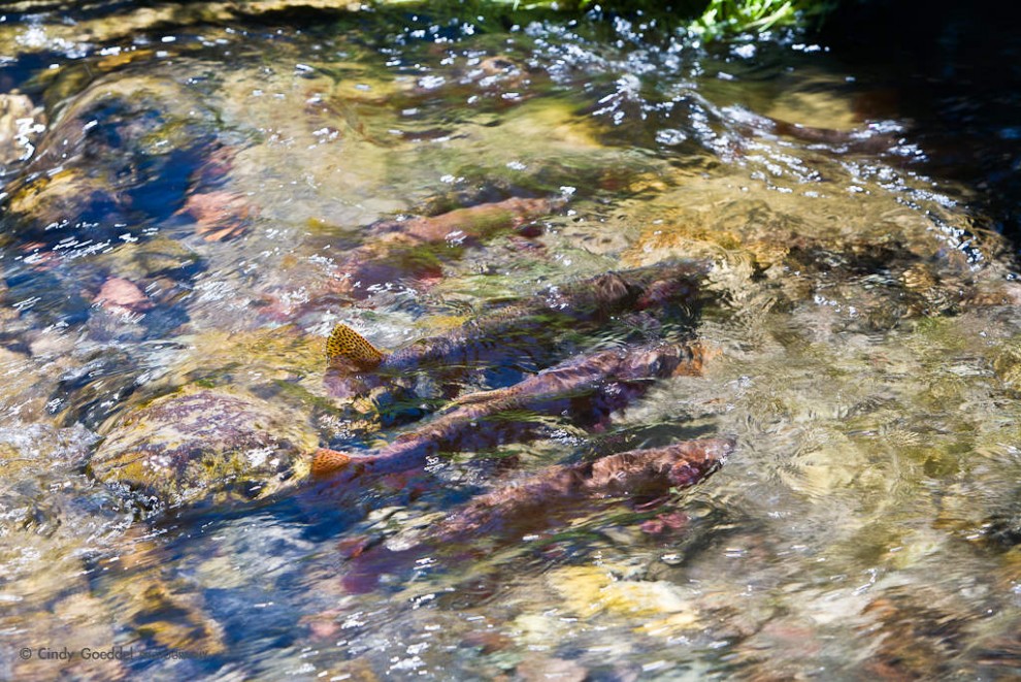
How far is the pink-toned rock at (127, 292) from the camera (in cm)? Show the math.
Opposite edges: (94, 298), (153, 304)
Real size ~ 29.6 cm
Size in pixels = sqrt((153 - 94)**2 + (304 - 298)**2) = 59 px
Focal length ~ 960 px
Distance = focal length * real size / size in pixels = 960 * 29.6 / 59 = 481.6 cm
